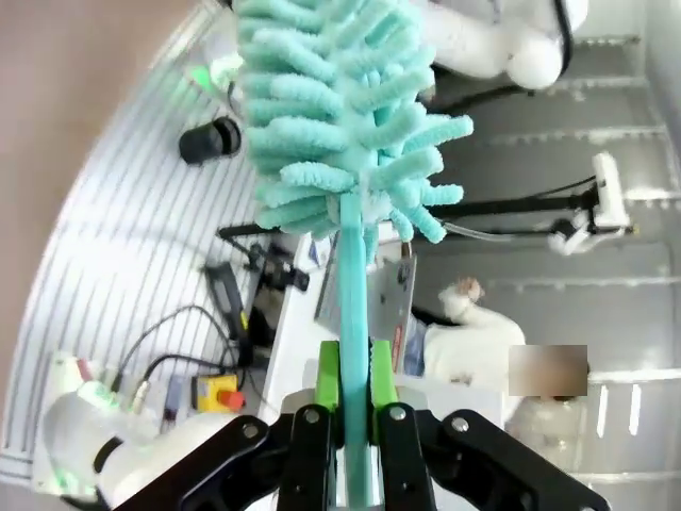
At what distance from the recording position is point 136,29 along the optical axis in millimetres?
451

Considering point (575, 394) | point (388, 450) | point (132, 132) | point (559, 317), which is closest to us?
point (388, 450)

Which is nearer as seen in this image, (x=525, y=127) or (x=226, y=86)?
(x=226, y=86)

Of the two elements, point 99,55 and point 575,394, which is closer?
point 99,55

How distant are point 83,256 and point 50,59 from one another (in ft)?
1.033

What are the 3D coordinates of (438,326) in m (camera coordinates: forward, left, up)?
(1.605, -0.421, -0.278)

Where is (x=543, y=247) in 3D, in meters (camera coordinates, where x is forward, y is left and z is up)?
(2.394, -1.384, 0.095)

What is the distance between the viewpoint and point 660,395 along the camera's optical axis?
1663 mm

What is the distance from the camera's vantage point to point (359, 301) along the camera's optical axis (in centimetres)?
12.8

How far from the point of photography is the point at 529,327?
2271 mm

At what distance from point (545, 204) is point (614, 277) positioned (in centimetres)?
229.5

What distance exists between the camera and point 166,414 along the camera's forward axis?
644 mm

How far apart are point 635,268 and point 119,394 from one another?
273.9cm

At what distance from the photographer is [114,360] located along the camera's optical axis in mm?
563

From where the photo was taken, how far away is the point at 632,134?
2.230 m

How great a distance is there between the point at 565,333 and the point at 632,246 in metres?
0.772

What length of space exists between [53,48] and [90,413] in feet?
1.627

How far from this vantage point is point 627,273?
203.8cm

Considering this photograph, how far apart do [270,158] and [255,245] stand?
642 mm

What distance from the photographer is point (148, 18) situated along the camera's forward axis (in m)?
0.465

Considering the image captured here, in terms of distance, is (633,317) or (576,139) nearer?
(633,317)

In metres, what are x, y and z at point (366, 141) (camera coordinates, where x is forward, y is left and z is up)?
(0.129, -0.009, 0.041)

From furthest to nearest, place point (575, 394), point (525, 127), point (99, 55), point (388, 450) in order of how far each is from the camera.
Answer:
point (525, 127)
point (575, 394)
point (99, 55)
point (388, 450)
